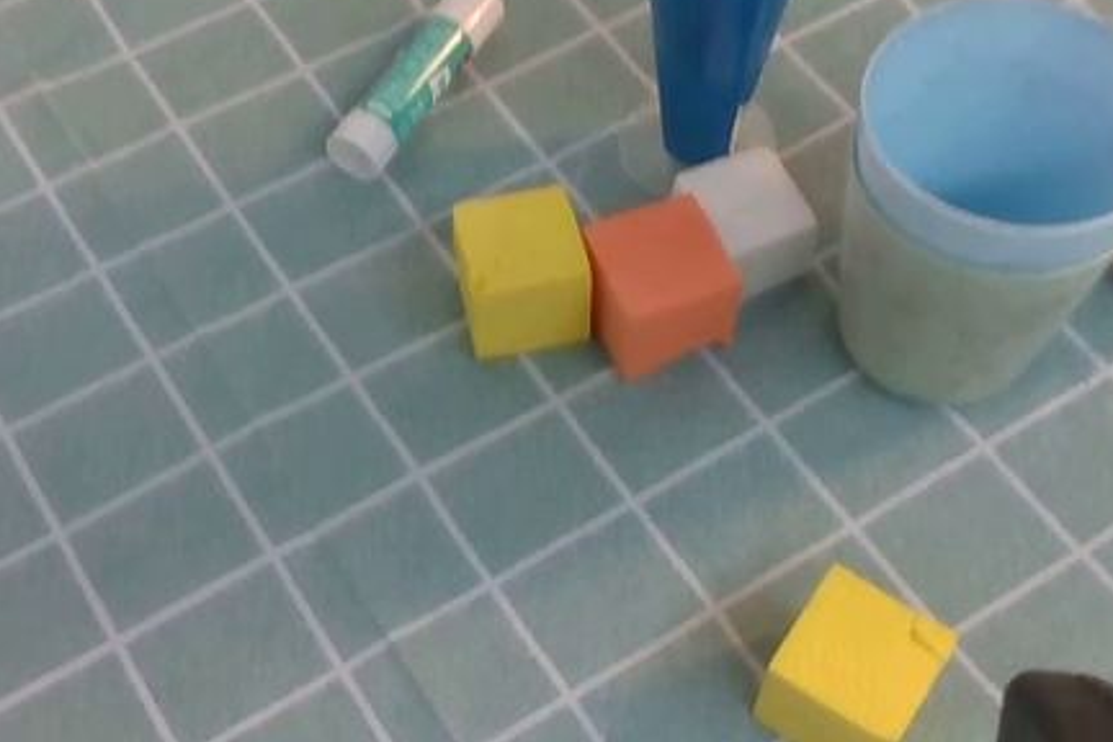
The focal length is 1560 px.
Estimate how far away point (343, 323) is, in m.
0.482
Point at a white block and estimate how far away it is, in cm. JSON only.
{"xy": [753, 217], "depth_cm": 46.3}
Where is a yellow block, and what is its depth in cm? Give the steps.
Pixel: (856, 673)
Edge pixels: (785, 636), (916, 714)
Size in the image = √((916 − 785)² + (714 − 636)²) = 152 px
Actual size ≈ 3.5 cm
Distance from the camera = focal length × actual size ÷ size in the image = 1560 × 3.5 ÷ 152 = 35.9 cm
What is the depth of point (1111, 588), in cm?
43.2
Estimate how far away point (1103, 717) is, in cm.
10.4
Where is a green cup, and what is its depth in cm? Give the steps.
Pixel: (954, 307)
Edge pixels: (841, 273), (1054, 333)
Size in the image = √((1054 − 841)² + (333 − 273)²) = 221 px
Actual size ≈ 5.9 cm
Distance from the camera = focal length × actual size ÷ size in the image = 1560 × 5.9 ÷ 221 = 41.6 cm
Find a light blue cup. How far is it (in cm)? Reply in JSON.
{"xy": [1018, 117], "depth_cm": 42.9}
